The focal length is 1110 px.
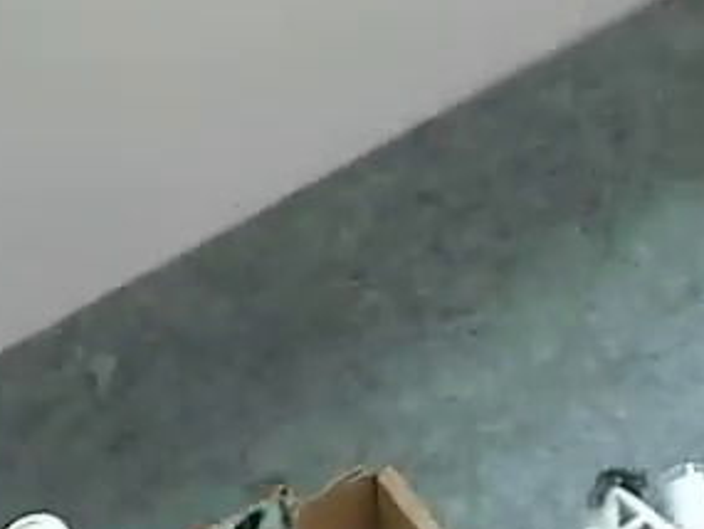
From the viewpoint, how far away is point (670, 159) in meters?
0.47

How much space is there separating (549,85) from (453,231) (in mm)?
94

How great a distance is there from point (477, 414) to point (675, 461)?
7.0cm

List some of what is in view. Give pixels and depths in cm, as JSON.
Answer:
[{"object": "pale wall", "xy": [25, 70], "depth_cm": 39.9}]

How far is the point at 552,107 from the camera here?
0.50m

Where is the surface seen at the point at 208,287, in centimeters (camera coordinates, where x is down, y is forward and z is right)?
(1.0, 46.7, -6.0)

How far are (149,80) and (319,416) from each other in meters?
0.14

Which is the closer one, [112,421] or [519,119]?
[112,421]

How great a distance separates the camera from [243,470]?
405 millimetres

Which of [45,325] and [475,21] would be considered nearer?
[45,325]

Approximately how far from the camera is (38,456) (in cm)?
42.3

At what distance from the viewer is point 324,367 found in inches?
16.95

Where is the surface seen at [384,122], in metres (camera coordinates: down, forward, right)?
(-0.063, 0.502, 0.014)

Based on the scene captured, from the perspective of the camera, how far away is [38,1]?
0.39 meters

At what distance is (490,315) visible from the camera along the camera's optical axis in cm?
43.4

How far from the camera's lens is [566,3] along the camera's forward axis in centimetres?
52.6

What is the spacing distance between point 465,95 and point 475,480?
0.20 meters
